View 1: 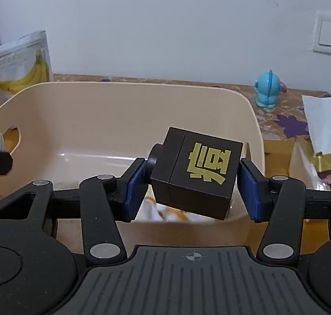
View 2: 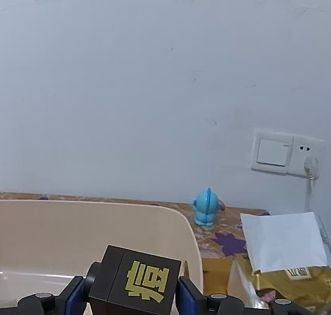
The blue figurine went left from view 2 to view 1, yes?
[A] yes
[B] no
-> [B]
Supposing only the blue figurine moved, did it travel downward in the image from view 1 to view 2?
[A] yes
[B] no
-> [A]
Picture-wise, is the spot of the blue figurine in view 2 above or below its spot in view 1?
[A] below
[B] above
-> [A]
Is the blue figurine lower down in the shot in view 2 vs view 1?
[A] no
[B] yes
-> [B]
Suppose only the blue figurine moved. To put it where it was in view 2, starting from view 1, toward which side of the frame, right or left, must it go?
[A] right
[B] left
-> [B]
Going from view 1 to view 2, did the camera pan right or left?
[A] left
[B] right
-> [B]
